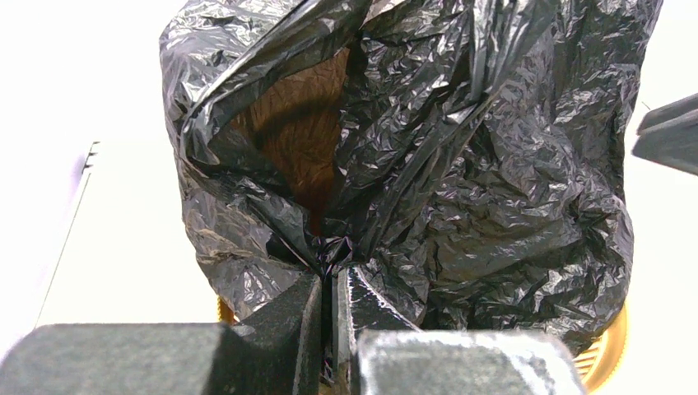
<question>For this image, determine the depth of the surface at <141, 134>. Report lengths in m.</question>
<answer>0.683m</answer>
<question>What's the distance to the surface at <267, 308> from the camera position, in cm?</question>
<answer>9.1cm</answer>
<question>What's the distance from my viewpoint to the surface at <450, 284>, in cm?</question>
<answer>18.1cm</answer>
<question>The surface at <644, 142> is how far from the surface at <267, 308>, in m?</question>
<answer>0.179m</answer>
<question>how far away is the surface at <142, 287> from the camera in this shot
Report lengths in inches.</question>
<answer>20.0in</answer>
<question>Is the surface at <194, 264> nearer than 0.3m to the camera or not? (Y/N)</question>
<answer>N</answer>
